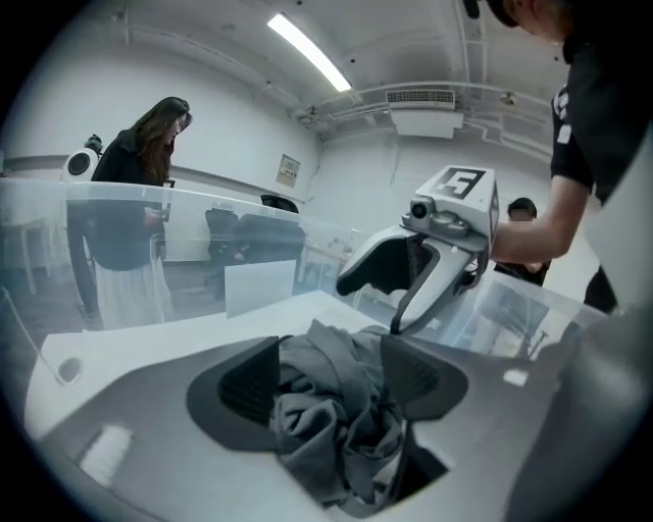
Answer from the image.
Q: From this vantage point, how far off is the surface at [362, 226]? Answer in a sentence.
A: The scene depth at the surface at [362, 226] is 2.64 m.
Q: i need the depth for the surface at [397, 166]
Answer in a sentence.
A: The z-distance from the camera to the surface at [397, 166] is 2.23 m.
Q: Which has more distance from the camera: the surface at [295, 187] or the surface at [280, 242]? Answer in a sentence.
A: As for the surface at [280, 242] and the surface at [295, 187], the farther away is the surface at [295, 187].
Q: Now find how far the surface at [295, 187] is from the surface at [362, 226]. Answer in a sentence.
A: The Euclidean distance from the surface at [362, 226] to the surface at [295, 187] measures 1.69 m.
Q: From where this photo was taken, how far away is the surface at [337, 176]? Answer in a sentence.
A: The scene depth at the surface at [337, 176] is 2.89 m.
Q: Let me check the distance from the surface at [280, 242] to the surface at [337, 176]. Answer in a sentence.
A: Between the surface at [280, 242] and the surface at [337, 176], the distance is 3.09 m.
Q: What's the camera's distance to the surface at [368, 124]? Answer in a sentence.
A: The camera is separated from the surface at [368, 124] by 2.36 m.
